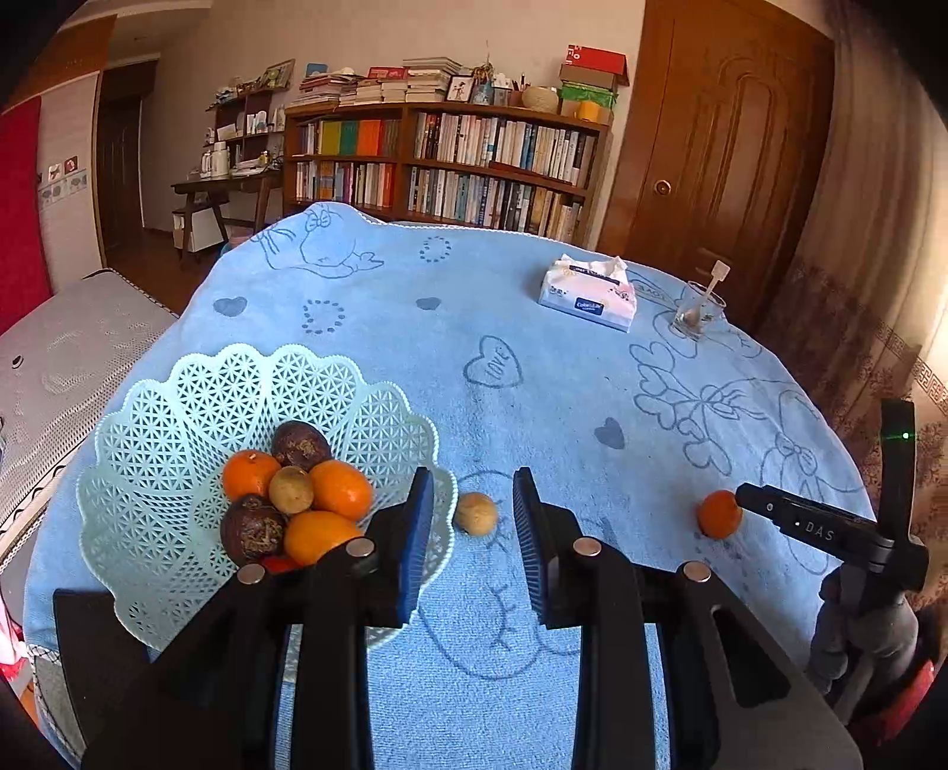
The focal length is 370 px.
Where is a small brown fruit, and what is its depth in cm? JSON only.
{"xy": [476, 514], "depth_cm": 20.7}
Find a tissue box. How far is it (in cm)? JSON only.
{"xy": [587, 294], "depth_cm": 44.0}
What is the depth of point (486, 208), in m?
1.367
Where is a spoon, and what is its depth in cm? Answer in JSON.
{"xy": [698, 308], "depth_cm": 46.6}
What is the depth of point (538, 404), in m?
0.321
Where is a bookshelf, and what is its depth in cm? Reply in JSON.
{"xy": [445, 160], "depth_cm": 131.5}
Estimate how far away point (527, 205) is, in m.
1.291
